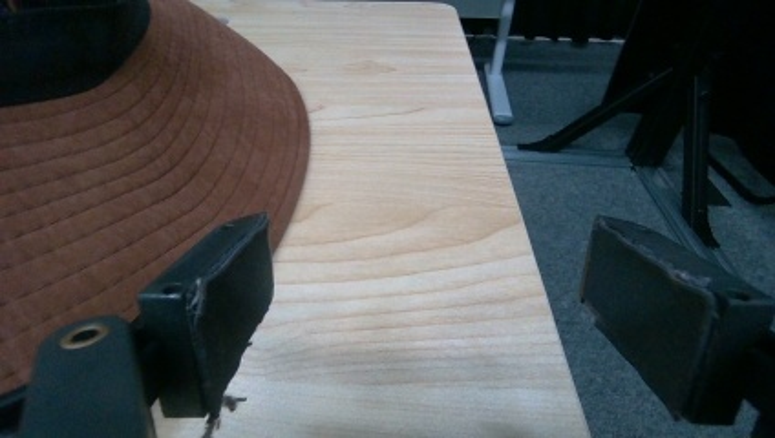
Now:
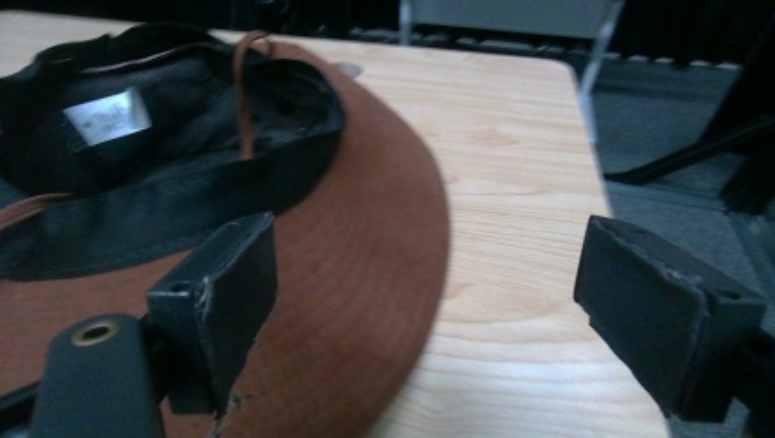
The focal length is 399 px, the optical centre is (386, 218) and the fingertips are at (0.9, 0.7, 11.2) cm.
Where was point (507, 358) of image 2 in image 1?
[366, 275]
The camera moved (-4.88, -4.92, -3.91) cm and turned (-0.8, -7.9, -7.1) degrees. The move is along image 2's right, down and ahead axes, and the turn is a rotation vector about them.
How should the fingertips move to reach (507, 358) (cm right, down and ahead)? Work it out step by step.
Same point in image 1: (366, 275)
Lens distortion: small
Without the rotation = (366, 275) rotated by (0.8, 7.9, 7.1) degrees = (414, 270)
Shift in x = 414 − 507 = -93 px
Pixels from centre = 414 − 386 = 28 px
Depth = (focal length × move right − pixels from centre × move ahead) ÷ shift = (399 × (-4.88) − 28 × (-3.91)) ÷ (-93) = (-1947.12 − (-109.48)) ÷ (-93) = -1837.64 ÷ (-93) = 19.8 cm
Right of the camera = (x − centre x) × depth ÷ focal length = (507 − 386) × 19.8 ÷ 399 = 6.0 cm
Down from the camera = (y − centre y) × depth ÷ focal length = (358 − 218) × 19.8 ÷ 399 = 6.9 cm
From the fingertips = (right, down, depth) − fingertips = (6.0, 6.9, 19.8) − (0.9, 0.7, 11.2) = (5.1, 6.2, 8.6) cm
Between the fingers? no
